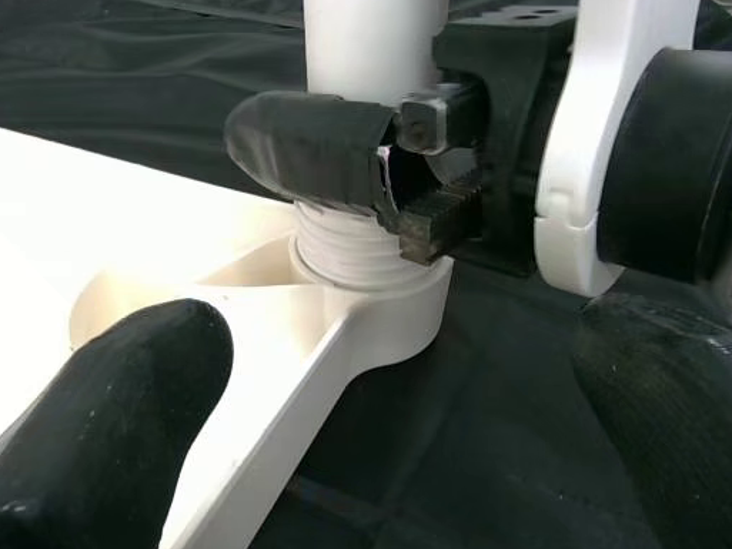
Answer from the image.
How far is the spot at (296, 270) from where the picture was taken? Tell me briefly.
Roughly 0.21 m.

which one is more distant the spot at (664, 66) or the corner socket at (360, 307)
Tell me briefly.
The corner socket at (360, 307) is the more distant one.

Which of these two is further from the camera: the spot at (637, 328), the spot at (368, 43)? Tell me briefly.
The spot at (368, 43) is further.

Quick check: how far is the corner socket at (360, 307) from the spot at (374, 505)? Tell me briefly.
It's about 0.06 m.

